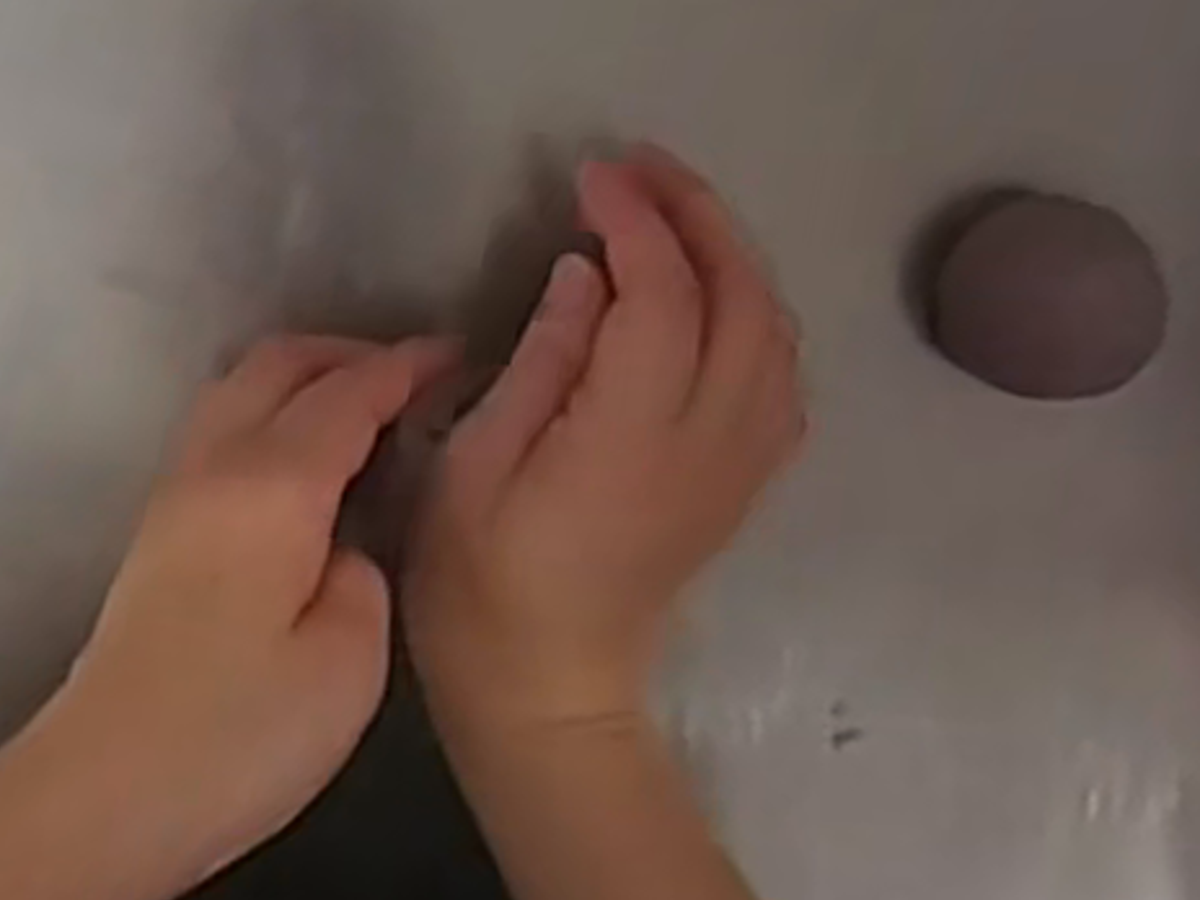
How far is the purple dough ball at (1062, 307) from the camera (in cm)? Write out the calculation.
Opposite edges: (923, 298), (1170, 298)
Physical size ≈ 6.2 cm
Apparent size = 1170 - 923 = 247 px
Focal length ≈ 1830 px
Depth = focal length * physical size / apparent size = 1830 * 6.2 / 247 = 45.9 cm
